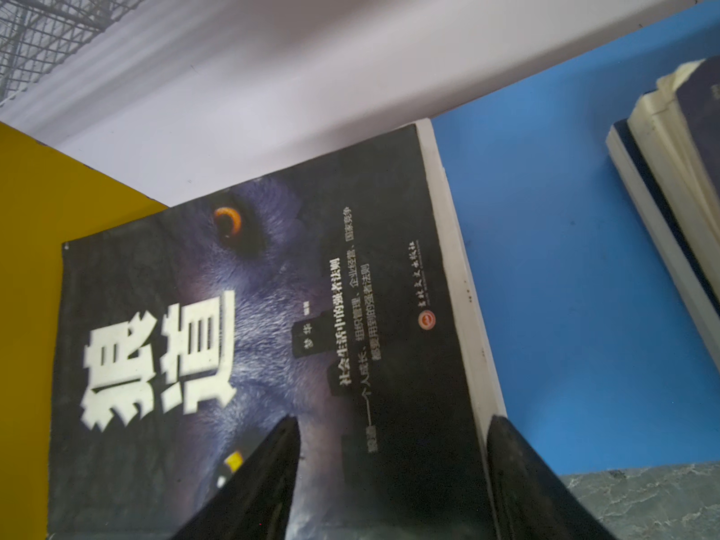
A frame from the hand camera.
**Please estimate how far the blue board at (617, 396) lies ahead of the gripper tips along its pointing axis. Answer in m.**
0.028 meters

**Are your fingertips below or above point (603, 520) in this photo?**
Above

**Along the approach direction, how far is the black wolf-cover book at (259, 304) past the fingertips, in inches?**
2.0 inches

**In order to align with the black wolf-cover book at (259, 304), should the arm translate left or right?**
Left

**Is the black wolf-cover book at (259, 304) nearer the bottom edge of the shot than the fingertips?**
No

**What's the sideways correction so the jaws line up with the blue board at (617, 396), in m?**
Right 0.097 meters

